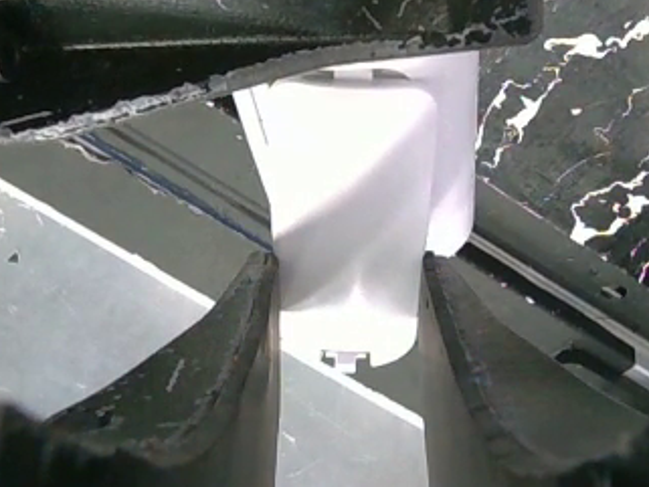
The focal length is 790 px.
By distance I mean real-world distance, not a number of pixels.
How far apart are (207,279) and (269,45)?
1.105 ft

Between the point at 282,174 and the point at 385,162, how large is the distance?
0.017 metres

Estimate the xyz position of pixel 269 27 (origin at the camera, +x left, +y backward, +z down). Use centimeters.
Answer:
(0.7, -10.4, -2.9)

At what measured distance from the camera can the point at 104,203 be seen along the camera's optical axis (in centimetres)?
41.3

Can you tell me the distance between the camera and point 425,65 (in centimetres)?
11.7

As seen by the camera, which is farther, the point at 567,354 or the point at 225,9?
the point at 567,354

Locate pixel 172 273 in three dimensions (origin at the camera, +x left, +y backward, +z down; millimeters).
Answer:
(82, -438, 16)

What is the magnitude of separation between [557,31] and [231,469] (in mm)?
254

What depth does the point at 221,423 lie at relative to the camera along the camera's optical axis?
0.074 m

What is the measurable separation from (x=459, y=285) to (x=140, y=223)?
1.040ft

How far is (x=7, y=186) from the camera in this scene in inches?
16.75

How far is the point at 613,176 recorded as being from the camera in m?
0.328

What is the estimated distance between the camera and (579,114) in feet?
1.022

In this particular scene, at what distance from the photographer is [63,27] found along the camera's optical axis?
111 mm

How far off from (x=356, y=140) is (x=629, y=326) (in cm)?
31.4

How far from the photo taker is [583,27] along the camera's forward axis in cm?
28.5

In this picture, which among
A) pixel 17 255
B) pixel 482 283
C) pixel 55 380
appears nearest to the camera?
pixel 482 283

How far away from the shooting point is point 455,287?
121 millimetres

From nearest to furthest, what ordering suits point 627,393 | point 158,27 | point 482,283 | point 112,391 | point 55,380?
1. point 112,391
2. point 158,27
3. point 482,283
4. point 627,393
5. point 55,380

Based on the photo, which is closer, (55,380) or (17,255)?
(17,255)

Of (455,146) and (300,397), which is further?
(300,397)

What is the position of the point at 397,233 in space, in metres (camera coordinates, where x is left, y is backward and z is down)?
(-0.012, -0.134, -0.002)

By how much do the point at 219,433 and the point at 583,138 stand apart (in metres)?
0.279
